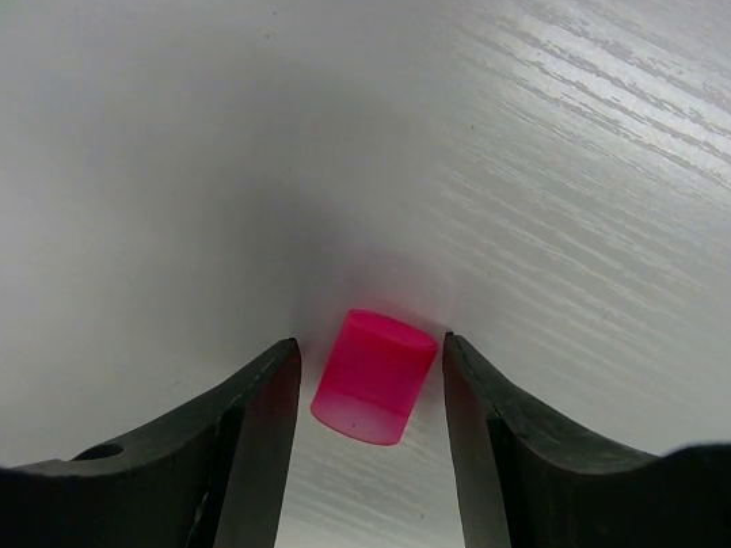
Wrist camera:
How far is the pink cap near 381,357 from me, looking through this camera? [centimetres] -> 14.0 centimetres.
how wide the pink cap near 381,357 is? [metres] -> 0.026 metres.
